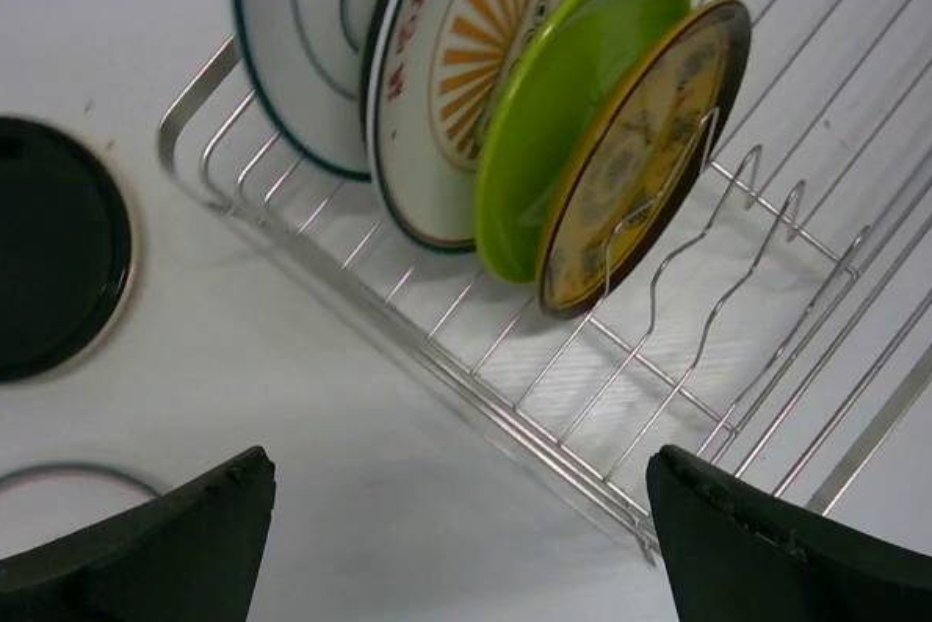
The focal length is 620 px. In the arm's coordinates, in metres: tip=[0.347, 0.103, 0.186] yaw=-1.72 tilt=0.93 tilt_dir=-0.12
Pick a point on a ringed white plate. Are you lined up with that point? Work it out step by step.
Ringed white plate: at (295, 61)
Where the gripper would land if lowered straight down: (475, 437)
Error right in the image ≈ -0.067 m
Error up in the image ≈ 0.150 m
Image right, in the arm's axes = (cos(yaw), sin(yaw)) = (cos(-1.72), sin(-1.72)) = (-0.149, -0.989)
Image up, in the arm's axes = (-sin(yaw), cos(yaw)) = (0.989, -0.149)
Move = error right × image right + error up × image up = -0.067 × (-0.149, -0.989) + 0.150 × (0.989, -0.149) = (0.158, 0.044) m
New position = tip + move = (0.347, 0.103) + (0.158, 0.044) = (0.505, 0.147) m
Length of the move = √(0.158² + 0.044²) = 0.164 m
Lined up (within 0.02 m)? 0.164 ≥ 0.02, so no
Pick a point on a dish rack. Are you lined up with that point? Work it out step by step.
Dish rack: at (475, 390)
Where the gripper would land if lowered straight down: (475, 437)
Error right in the image ≈ 0.000 m
Error up in the image ≈ 0.026 m
Image right, in the arm's axes = (cos(yaw), sin(yaw)) = (cos(-1.72), sin(-1.72)) = (-0.149, -0.989)
Image up, in the arm's axes = (-sin(yaw), cos(yaw)) = (0.989, -0.149)
Move = error right × image right + error up × image up = 0.000 × (-0.149, -0.989) + 0.026 × (0.989, -0.149) = (0.026, -0.004) m
New position = tip + move = (0.347, 0.103) + (0.026, -0.004) = (0.373, 0.099) m
Length of the move = √(0.026² + (-0.004)²) = 0.026 m
Lined up (within 0.02 m)? 0.026 ≥ 0.02, so no
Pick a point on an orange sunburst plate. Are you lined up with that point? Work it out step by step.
Orange sunburst plate: at (444, 93)
Where the gripper would land if lowered straight down: (475, 437)
Error right in the image ≈ -0.009 m
Error up in the image ≈ 0.138 m
Image right, in the arm's axes = (cos(yaw), sin(yaw)) = (cos(-1.72), sin(-1.72)) = (-0.149, -0.989)
Image up, in the arm's axes = (-sin(yaw), cos(yaw)) = (0.989, -0.149)
Move = error right × image right + error up × image up = -0.009 × (-0.149, -0.989) + 0.138 × (0.989, -0.149) = (0.138, -0.012) m
New position = tip + move = (0.347, 0.103) + (0.138, -0.012) = (0.485, 0.091) m
Length of the move = √(0.138² + (-0.012)²) = 0.139 m
Lined up (within 0.02 m)? 0.139 ≥ 0.02, so no
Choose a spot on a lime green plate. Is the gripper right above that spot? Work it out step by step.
Lime green plate: at (561, 124)
Where the gripper would land if lowered straight down: (475, 437)
Error right in the image ≈ 0.038 m
Error up in the image ≈ 0.129 m
Image right, in the arm's axes = (cos(yaw), sin(yaw)) = (cos(-1.72), sin(-1.72)) = (-0.149, -0.989)
Image up, in the arm's axes = (-sin(yaw), cos(yaw)) = (0.989, -0.149)
Move = error right × image right + error up × image up = 0.038 × (-0.149, -0.989) + 0.129 × (0.989, -0.149) = (0.122, -0.057) m
New position = tip + move = (0.347, 0.103) + (0.122, -0.057) = (0.469, 0.046) m
Length of the move = √(0.122² + (-0.057)²) = 0.135 m
Lined up (within 0.02 m)? 0.135 ≥ 0.02, so no
